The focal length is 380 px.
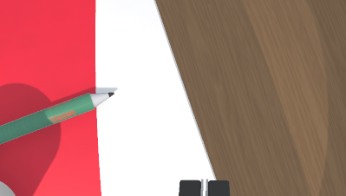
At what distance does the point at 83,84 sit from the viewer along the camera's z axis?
360 mm

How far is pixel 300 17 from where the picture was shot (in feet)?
3.718

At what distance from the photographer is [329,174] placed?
1.064m

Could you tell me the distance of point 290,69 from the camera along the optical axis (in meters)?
1.100

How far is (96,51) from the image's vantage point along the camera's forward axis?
36.7 cm

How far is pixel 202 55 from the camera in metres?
1.071

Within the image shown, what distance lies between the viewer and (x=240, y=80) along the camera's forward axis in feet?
3.523
